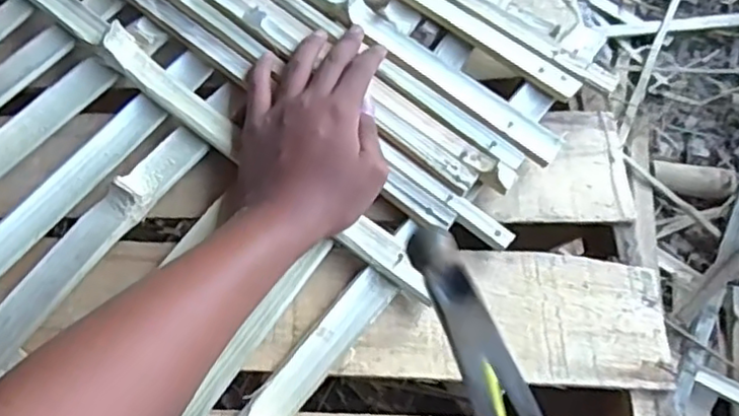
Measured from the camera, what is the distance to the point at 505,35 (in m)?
0.553

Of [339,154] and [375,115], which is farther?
[375,115]

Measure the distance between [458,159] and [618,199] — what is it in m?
0.122

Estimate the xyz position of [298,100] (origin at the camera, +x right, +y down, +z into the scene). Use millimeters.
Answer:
(-54, -78, 479)

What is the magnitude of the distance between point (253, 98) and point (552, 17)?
27.0cm

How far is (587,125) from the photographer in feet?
1.824

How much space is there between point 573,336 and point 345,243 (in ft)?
0.543

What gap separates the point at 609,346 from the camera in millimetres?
489

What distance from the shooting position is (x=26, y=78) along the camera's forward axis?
0.494 meters

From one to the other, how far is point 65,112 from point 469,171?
31.4 cm

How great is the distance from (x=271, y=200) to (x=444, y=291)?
0.180 m

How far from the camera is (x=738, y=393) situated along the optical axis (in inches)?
32.55

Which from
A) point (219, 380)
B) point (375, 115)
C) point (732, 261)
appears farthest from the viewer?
point (732, 261)

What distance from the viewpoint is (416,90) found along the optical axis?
52.5cm

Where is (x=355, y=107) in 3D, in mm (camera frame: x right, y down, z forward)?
(-13, -73, 482)

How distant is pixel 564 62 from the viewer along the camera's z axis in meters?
0.540

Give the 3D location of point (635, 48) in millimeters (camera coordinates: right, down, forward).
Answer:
(346, -218, 971)

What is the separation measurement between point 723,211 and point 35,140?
807 millimetres

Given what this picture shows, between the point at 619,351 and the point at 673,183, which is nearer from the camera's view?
the point at 619,351

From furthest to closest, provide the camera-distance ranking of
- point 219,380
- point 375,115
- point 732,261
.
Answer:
point 732,261 → point 375,115 → point 219,380

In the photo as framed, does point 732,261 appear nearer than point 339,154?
No

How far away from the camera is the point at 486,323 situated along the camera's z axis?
11.21 inches

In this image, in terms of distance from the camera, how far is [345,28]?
538 mm
